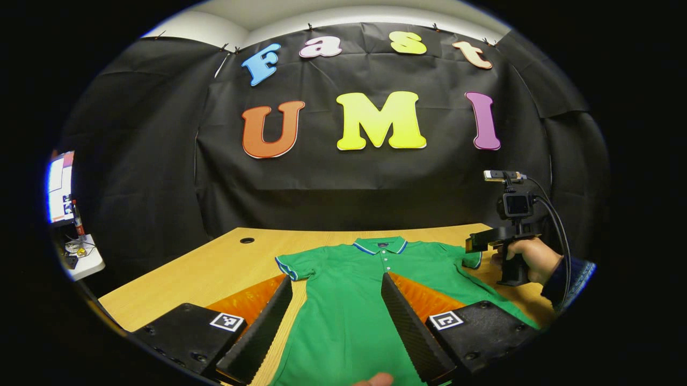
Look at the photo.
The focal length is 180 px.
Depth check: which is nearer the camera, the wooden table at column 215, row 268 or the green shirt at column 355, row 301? the green shirt
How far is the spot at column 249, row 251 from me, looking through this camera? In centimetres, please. About 45.0 centimetres.
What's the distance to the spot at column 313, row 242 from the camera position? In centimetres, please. 54.0 centimetres or so.
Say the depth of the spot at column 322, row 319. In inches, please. About 8.2 inches from the camera.
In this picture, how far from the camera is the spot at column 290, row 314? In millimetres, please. I'd estimate 219 millimetres.
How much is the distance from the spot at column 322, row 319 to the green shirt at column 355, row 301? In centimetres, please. About 7.5 centimetres.
